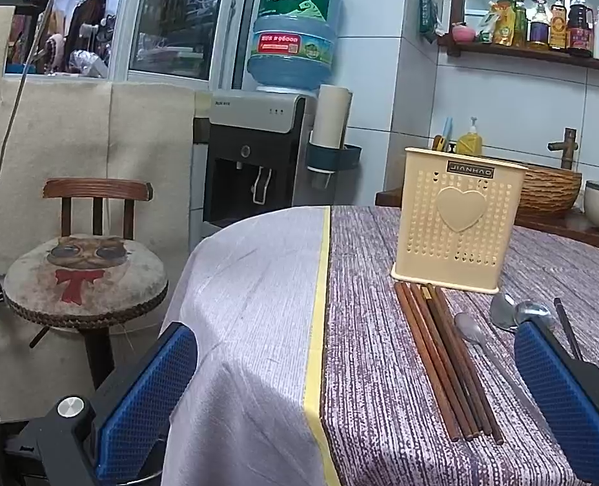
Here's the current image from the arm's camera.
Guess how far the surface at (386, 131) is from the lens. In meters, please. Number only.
1.125
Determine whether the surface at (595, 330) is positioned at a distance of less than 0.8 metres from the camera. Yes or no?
Yes.
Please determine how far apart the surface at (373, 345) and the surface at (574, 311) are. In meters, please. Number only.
0.261
